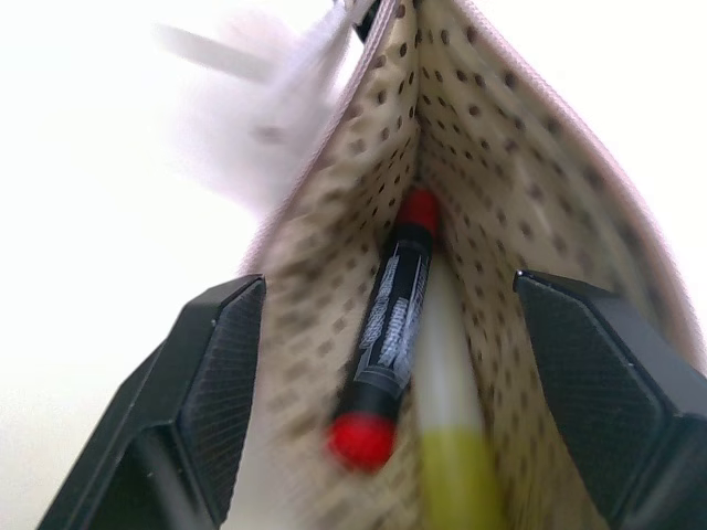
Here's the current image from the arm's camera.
the yellow highlighter at [452, 443] ↔ the red marker at [389, 332] distance (centimeters)	4
the red marker at [389, 332] width, estimated (centimeters)	2
the yellow highlighter at [452, 443] distance to camera (centimeters)	14
camera range to the red marker at [389, 332] (centimeters)	15
